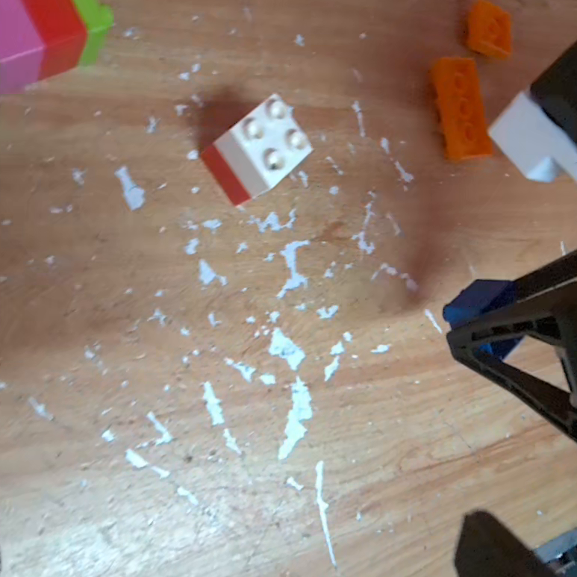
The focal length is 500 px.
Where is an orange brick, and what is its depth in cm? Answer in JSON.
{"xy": [451, 75], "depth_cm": 33.0}
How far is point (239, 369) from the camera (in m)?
0.253
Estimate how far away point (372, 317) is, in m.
0.293
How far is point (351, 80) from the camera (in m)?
0.309
